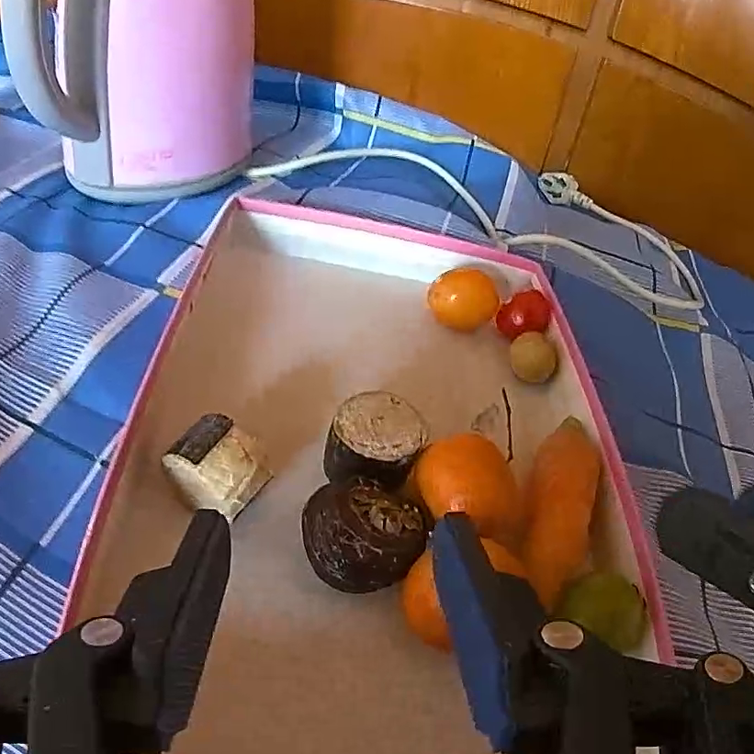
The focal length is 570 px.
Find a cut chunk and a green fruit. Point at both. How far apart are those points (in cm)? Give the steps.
Cut chunk: pixel (219, 467), depth ~ 17.5 cm
Green fruit: pixel (603, 609), depth ~ 15.8 cm
Difference in the image plane ~ 13.3 cm
Depth difference = 17.5 - 15.8 = 1.7 cm
Total distance = sqrt(difference in the image plane**2 + depth difference**2) = sqrt(13.3**2 + 1.7**2) = 13.4 cm
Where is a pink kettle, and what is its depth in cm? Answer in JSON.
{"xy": [140, 21], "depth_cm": 26.7}
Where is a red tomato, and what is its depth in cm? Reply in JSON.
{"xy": [523, 312], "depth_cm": 28.6}
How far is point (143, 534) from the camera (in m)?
0.175
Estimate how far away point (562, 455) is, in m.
0.208
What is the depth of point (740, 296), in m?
0.411
